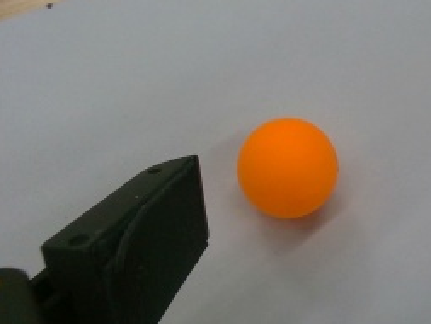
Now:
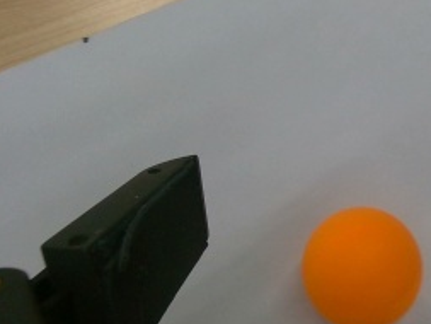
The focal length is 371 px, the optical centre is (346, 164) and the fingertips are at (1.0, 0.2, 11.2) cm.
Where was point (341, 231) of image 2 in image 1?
[270, 133]
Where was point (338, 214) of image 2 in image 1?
[269, 125]
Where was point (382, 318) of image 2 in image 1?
[307, 205]
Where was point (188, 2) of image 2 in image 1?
out of view
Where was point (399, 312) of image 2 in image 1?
[322, 201]
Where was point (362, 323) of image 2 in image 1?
[288, 208]
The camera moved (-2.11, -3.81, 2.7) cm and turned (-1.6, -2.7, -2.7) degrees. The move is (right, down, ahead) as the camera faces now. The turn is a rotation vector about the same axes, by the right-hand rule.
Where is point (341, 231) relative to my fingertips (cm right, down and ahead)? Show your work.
Match in image 1: (270, 133)
Lens distortion: small
Without the rotation = (270, 133) rotated by (1.6, 2.7, 2.7) degrees = (290, 120)
Shift in y = 120 − 231 = -111 px
Pixels from centre = 120 − 164 = -44 px
Depth = (focal length × move down − pixels from centre × move ahead) / shift = (371 × (-3.81) − (-44) × 2.7) / (-111) = (-1413.51 − (-118.8)) / (-111) = -1294.71 / (-111) = 11.7 cm
Right of the camera = (x − centre x) × depth / focal length = (341 − 346) × 11.7 / 371 = -0.2 cm
Down from the camera = (y − centre y) × depth / focal length = (231 − 164) × 11.7 / 371 = 2.1 cm
From the fingertips = (right, down, depth) − fingertips = (-0.2, 2.1, 11.7) − (1.0, 0.2, 11.2) = (-1.2, 1.9, 0.5) cm
Between the fingers? no
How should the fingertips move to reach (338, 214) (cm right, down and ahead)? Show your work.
Match in image 1: (269, 125)
Lens distortion: small
Without the rotation = (269, 125) rotated by (1.6, 2.7, 2.7) degrees = (289, 112)
Shift in y = 112 − 214 = -102 px
Pixels from centre = 112 − 164 = -52 px
Depth = (focal length × move down − pixels from centre × move ahead) / shift = (371 × (-3.81) − (-52) × 2.7) / (-102) = (-1413.51 − (-140.4)) / (-102) = -1273.11 / (-102) = 12.5 cm
Right of the camera = (x − centre x) × depth / focal length = (338 − 346) × 12.5 / 371 = -0.3 cm
Down from the camera = (y − centre y) × depth / focal length = (214 − 164) × 12.5 / 371 = 1.7 cm
From the fingertips = (right, down, depth) − fingertips = (-0.3, 1.7, 12.5) − (1.0, 0.2, 11.2) = (-1.3, 1.5, 1.3) cm
Between the fingers? no
